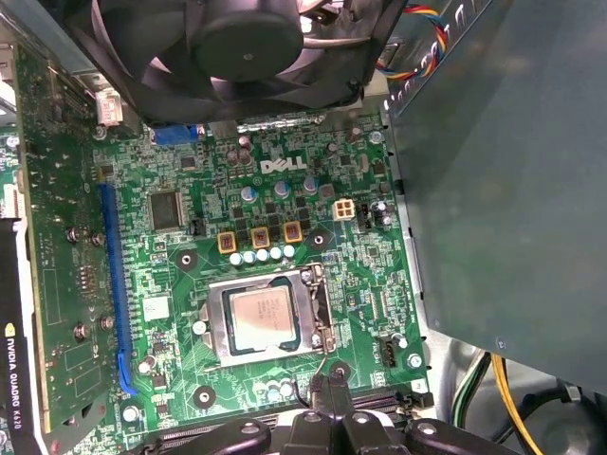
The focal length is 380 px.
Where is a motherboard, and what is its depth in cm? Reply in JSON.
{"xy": [313, 190], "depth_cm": 21.2}
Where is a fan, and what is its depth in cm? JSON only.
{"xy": [247, 38], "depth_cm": 11.5}
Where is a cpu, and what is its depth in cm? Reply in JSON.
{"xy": [263, 318], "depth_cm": 20.5}
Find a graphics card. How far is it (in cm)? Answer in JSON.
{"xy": [47, 284], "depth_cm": 14.0}
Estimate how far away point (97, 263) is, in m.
0.18
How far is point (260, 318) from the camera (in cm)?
20.5
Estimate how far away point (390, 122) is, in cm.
23.4
